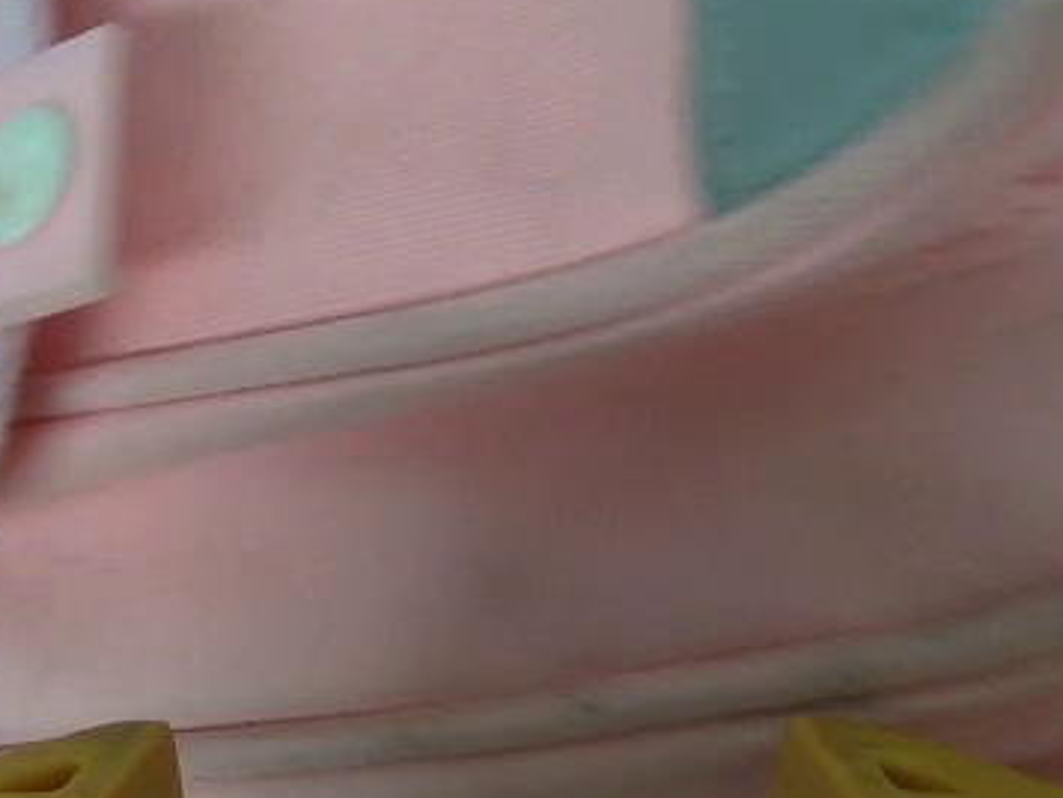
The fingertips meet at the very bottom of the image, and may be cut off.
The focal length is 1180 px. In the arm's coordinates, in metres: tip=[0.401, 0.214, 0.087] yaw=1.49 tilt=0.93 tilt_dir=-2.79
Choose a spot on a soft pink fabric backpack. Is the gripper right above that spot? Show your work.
Soft pink fabric backpack: at (662, 367)
Going straight down, the gripper lands at: (582, 777)
Error right in the picture ≈ 0.012 m
Error up in the picture ≈ 0.036 m
Picture right, in the arm's axes = (cos(yaw), sin(yaw)) = (cos(1.49), sin(1.49)) = (0.081, 0.997)
Picture up, in the arm's axes = (-sin(yaw), cos(yaw)) = (-0.997, 0.081)
Move = error right × picture right + error up × picture up = 0.012 × (0.081, 0.997) + 0.036 × (-0.997, 0.081) = (-0.035, 0.015) m
Goal = tip + move = (0.401, 0.214) + (-0.035, 0.015) = (0.366, 0.229) m
Distance to move = √((-0.035)² + 0.015²) = 0.038 m
Lined up (within 0.02 m)? 0.038 ≥ 0.02, so no
